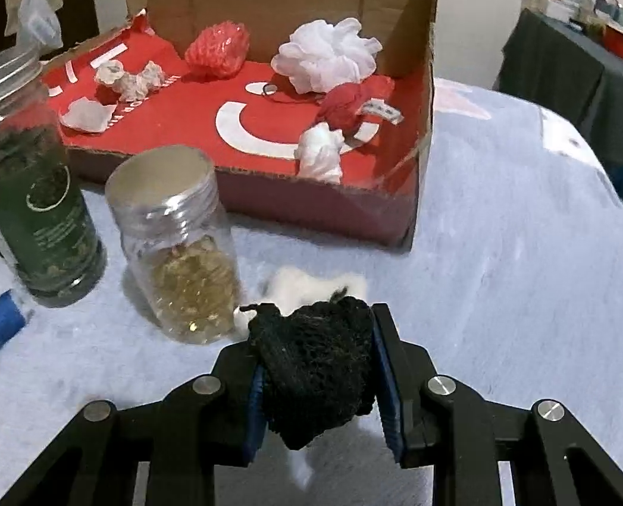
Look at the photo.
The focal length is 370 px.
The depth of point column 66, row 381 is fourteen centimetres.
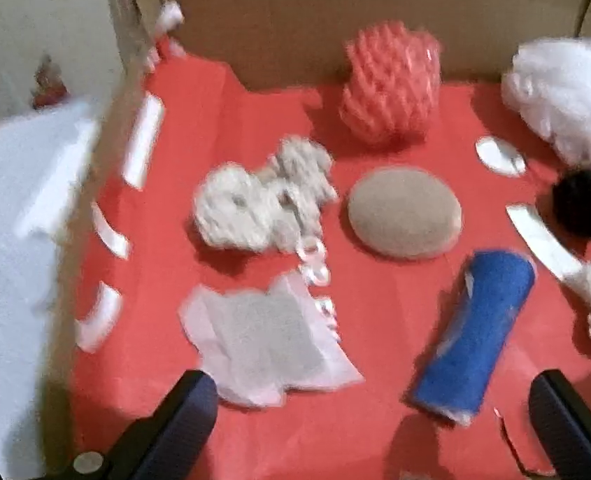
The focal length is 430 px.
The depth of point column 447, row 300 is seventeen centimetres.
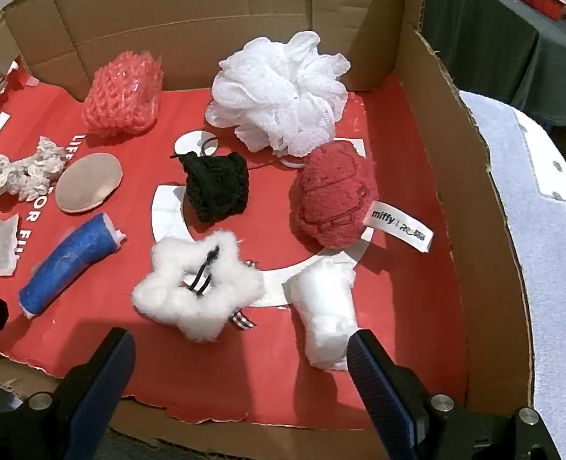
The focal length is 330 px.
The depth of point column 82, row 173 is twenty centimetres.
